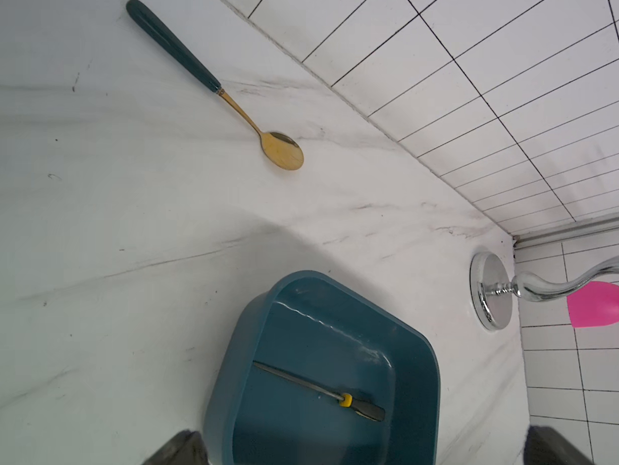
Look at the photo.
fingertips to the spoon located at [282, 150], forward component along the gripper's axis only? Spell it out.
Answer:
thirty-two centimetres
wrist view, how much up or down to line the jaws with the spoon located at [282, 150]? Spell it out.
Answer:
up by one centimetre
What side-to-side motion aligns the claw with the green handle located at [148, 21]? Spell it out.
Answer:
left by eighteen centimetres
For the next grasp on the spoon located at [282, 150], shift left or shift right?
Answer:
left
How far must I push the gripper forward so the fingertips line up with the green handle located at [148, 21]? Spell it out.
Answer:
twenty-eight centimetres
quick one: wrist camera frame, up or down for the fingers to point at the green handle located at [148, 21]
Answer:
up
